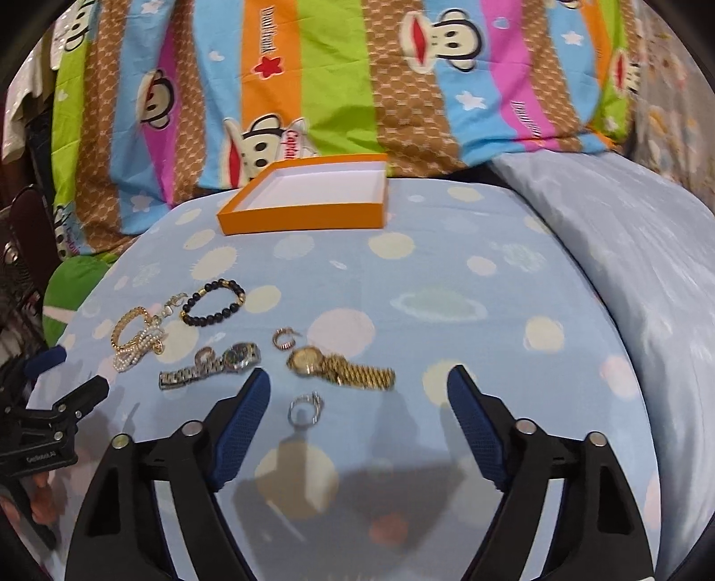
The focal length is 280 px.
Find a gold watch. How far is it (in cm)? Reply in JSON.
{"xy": [306, 362], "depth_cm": 18.0}
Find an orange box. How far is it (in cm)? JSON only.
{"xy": [331, 192], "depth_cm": 37.7}
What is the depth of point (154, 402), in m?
0.162
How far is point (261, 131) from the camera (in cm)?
46.1
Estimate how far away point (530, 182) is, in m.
0.308
